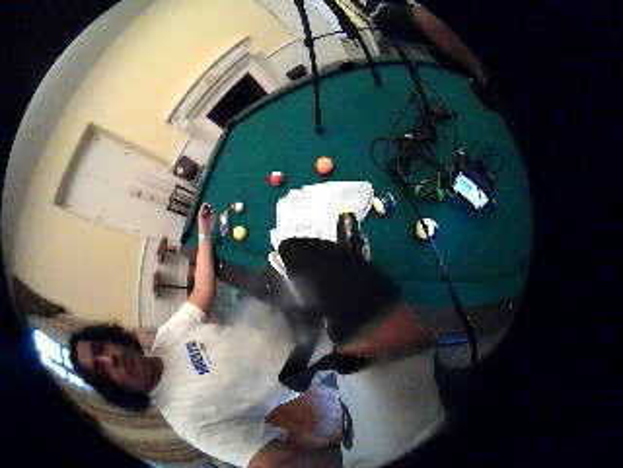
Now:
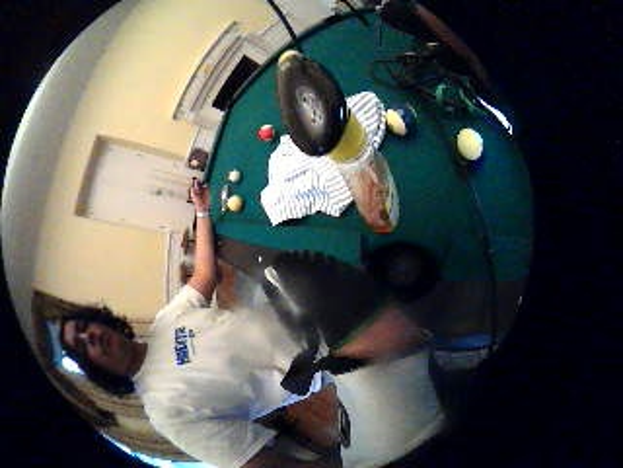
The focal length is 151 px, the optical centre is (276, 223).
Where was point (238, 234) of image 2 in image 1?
[240, 261]
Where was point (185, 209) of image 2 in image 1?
[163, 215]
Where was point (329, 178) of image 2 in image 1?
[329, 235]
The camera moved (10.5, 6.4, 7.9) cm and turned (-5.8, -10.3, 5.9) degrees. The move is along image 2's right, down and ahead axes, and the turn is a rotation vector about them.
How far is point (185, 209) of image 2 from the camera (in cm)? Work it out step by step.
Match in image 1: (163, 215)
Lens distortion: too large to triangulate
Depth by eye ~ 255.7 cm
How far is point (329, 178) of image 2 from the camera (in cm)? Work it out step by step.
Match in image 1: (329, 235)
Lens distortion: small
Corrected for the turn = (329, 235) rotated by (5.8, 10.3, -5.9) degrees = (362, 213)
Shift in y = 213 - 178 = 35 px
Pixels from centre = 213 - 223 = -10 px
Depth = (focal length * move down - pixels from centre * move ahead) / shift = (151 * 6.4 - (-10) * 7.9) / 35 = (966.4 - (-79)) / 35 = 1045.4 / 35 = 29.9 cm
